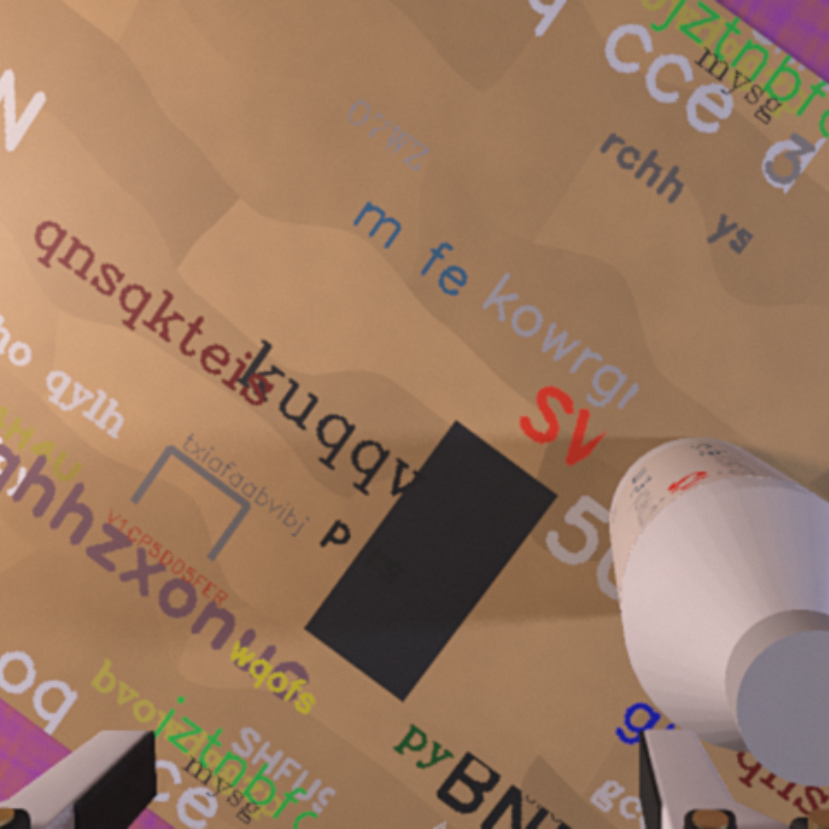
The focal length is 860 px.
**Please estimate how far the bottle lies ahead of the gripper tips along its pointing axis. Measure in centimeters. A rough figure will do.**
4

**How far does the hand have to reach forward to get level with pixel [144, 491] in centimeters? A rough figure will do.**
19

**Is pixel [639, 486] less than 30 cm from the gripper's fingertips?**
Yes.

